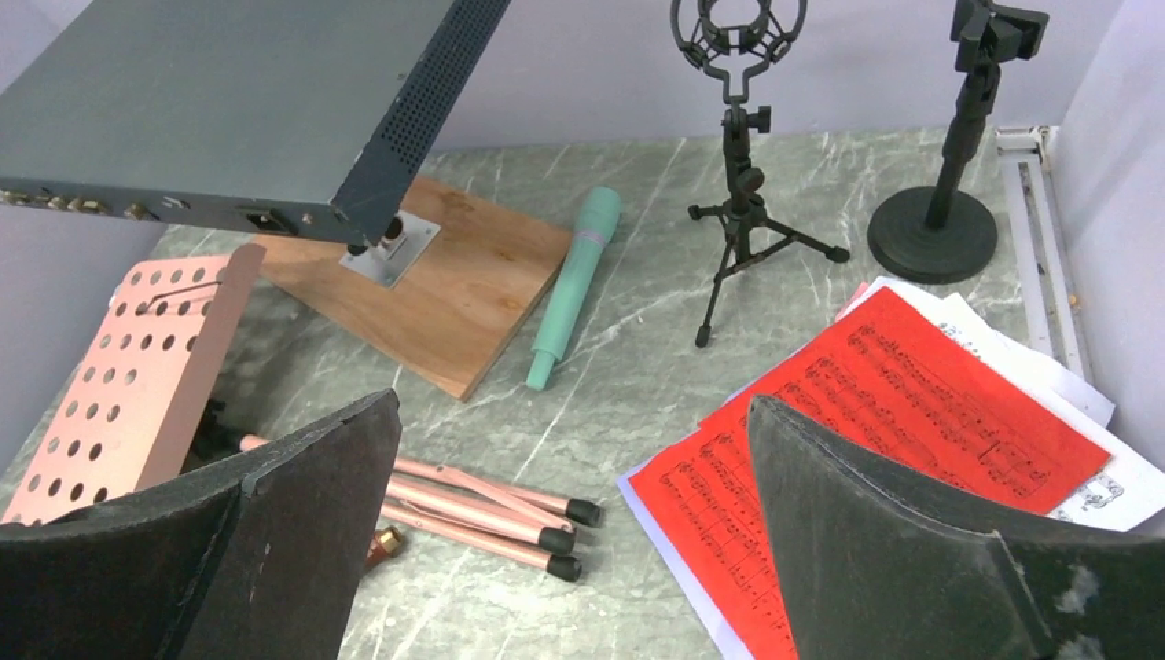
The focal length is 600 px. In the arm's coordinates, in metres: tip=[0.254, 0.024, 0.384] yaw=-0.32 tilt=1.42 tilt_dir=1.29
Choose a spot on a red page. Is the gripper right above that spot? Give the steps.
Red page: pixel (879, 378)
Spot straight below the gripper: (715, 596)
Offset right in the image: about 0.157 m
Offset up in the image: about 0.166 m
Image right, in the arm's axes = (cos(yaw), sin(yaw)) = (cos(-0.32), sin(-0.32)) = (0.949, -0.315)
Image up, in the arm's axes = (-sin(yaw), cos(yaw)) = (0.315, 0.949)
Move = offset right * image right + offset up * image up = 0.157 * (0.949, -0.315) + 0.166 * (0.315, 0.949) = (0.201, 0.108) m
Target = tip + move = (0.254, 0.024) + (0.201, 0.108) = (0.455, 0.132) m
Length of the move = sqrt(0.201^2 + 0.108^2) = 0.228 m
Lined up (within 0.02 m)? 0.228 >= 0.02, so no
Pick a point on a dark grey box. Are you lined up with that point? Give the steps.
Dark grey box: pixel (241, 116)
Spot straight below the gripper: (715, 596)
Offset right in the image: about -0.253 m
Offset up in the image: about 0.260 m
Image right, in the arm's axes = (cos(yaw), sin(yaw)) = (cos(-0.32), sin(-0.32)) = (0.949, -0.315)
Image up, in the arm's axes = (-sin(yaw), cos(yaw)) = (0.315, 0.949)
Move = offset right * image right + offset up * image up = -0.253 * (0.949, -0.315) + 0.260 * (0.315, 0.949) = (-0.158, 0.326) m
Target = tip + move = (0.254, 0.024) + (-0.158, 0.326) = (0.096, 0.350) m
Length of the move = sqrt((-0.158)^2 + 0.326^2) = 0.362 m
Lined up (within 0.02 m)? 0.362 >= 0.02, so no
